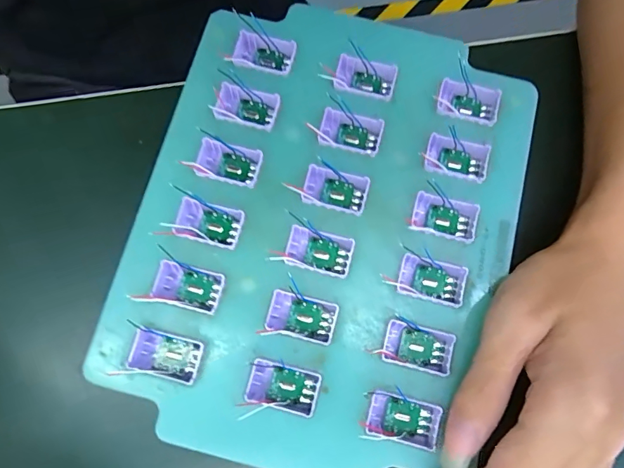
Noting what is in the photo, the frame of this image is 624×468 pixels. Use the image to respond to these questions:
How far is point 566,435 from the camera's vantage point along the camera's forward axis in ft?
0.467

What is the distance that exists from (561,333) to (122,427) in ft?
1.051

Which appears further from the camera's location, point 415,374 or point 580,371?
point 415,374

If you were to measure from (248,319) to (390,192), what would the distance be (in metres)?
0.093

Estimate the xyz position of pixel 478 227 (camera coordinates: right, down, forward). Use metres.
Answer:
(0.082, -0.004, 0.204)

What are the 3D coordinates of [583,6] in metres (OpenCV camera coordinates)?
(0.163, -0.136, 0.253)

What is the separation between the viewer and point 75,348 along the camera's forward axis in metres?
0.338

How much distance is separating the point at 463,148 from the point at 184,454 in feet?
0.990

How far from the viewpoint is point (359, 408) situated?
0.184 metres

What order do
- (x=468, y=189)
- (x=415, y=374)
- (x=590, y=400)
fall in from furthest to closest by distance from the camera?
(x=468, y=189) > (x=415, y=374) > (x=590, y=400)

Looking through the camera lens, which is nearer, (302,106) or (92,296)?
(302,106)

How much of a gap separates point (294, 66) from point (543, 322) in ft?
0.564

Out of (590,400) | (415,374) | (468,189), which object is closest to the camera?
(590,400)

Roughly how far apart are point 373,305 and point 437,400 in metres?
0.050

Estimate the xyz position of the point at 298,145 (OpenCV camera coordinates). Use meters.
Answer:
(-0.007, -0.045, 0.215)

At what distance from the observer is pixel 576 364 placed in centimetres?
15.2

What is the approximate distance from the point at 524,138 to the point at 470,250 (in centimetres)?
6.6

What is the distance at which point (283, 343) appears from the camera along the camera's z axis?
0.623ft

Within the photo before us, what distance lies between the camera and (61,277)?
1.123ft

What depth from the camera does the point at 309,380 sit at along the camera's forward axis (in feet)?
0.637

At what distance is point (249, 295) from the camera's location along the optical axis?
0.643ft

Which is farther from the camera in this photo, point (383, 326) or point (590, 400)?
point (383, 326)

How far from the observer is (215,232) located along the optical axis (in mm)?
212
